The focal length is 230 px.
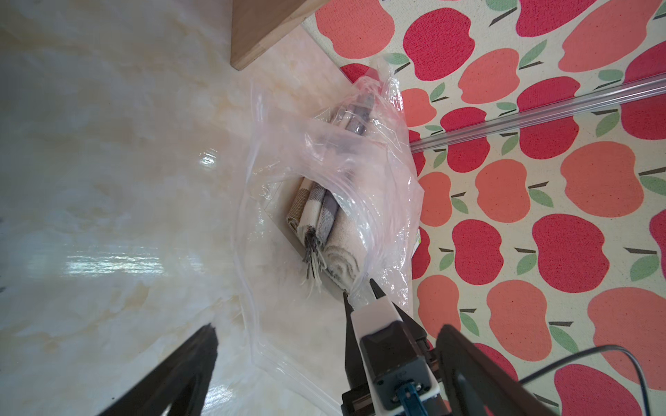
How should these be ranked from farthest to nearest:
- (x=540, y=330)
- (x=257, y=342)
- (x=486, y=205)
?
(x=486, y=205)
(x=540, y=330)
(x=257, y=342)

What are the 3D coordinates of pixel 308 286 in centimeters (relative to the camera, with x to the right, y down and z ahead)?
(-3.3, 12.5, 37.8)

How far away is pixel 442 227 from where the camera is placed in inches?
31.42

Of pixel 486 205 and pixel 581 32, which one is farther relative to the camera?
pixel 486 205

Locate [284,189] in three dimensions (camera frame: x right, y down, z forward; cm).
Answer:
(-6.8, -2.1, 35.6)

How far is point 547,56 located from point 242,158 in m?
0.704

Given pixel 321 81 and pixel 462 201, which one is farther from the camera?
pixel 462 201

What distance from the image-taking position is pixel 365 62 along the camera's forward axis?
21.85 inches

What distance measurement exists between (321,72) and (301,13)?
0.243m

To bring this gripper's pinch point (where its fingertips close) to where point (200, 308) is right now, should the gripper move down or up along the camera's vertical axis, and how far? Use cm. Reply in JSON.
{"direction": "down", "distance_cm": 5.3}

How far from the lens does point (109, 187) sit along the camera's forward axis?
199 mm

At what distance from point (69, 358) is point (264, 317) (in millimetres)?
175

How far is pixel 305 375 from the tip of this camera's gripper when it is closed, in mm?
325

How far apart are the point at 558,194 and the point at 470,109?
321mm

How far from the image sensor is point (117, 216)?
0.201 m

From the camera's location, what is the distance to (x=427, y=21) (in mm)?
463

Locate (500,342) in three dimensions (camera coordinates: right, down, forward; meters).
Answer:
(0.475, 0.360, 0.646)

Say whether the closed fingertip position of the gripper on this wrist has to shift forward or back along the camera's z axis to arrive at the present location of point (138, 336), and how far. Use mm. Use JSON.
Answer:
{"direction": "forward", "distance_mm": 109}

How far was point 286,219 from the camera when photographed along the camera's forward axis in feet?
1.148

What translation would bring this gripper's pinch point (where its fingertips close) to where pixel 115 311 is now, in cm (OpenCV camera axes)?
(-17.8, 3.3, 9.9)

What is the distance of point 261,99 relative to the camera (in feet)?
1.109

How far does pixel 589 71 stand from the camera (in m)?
0.561

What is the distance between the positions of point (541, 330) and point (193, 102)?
88.4 cm

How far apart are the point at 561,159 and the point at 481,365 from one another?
846 mm

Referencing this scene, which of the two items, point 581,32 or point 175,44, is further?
point 581,32

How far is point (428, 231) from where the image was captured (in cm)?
82.3

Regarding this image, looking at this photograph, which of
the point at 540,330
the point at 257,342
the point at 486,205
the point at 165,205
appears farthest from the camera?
the point at 486,205
